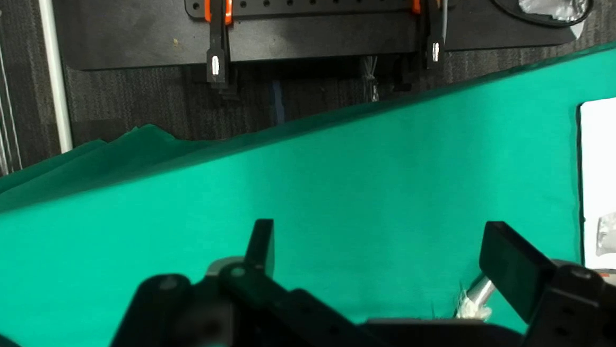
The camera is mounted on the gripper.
- farther target (pixel x=447, y=170, pixel x=207, y=318): Pixel x=447, y=170.
- farther target (pixel x=571, y=188, pixel x=29, y=91): Pixel x=29, y=91.
- farther target (pixel x=221, y=18, pixel x=328, y=318): Pixel x=221, y=18.
- measured distance pixel x=221, y=18 to pixel x=29, y=91: 1176 mm.
- measured depth of pixel x=231, y=233: 405 mm.
